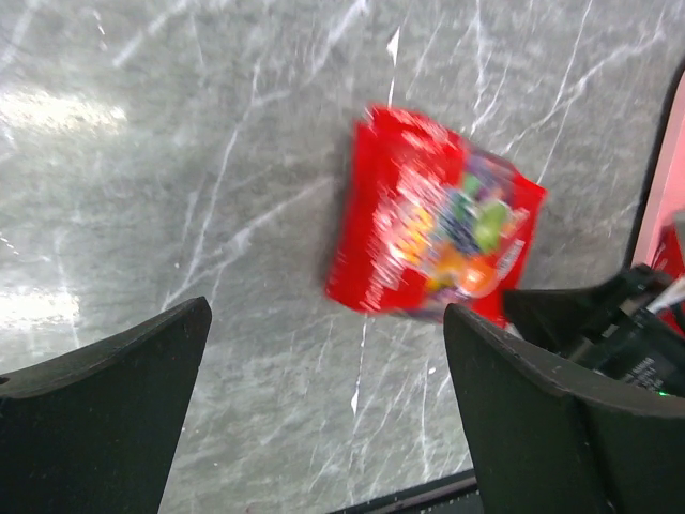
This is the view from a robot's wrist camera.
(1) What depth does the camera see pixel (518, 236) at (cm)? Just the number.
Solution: 35.5
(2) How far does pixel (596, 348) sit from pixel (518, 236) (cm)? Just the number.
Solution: 10.8
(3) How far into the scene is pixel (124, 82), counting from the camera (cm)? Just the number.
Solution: 24.8
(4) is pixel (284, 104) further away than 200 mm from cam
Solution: Yes
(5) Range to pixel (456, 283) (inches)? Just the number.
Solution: 13.2
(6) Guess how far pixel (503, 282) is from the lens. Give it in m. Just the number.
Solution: 0.365
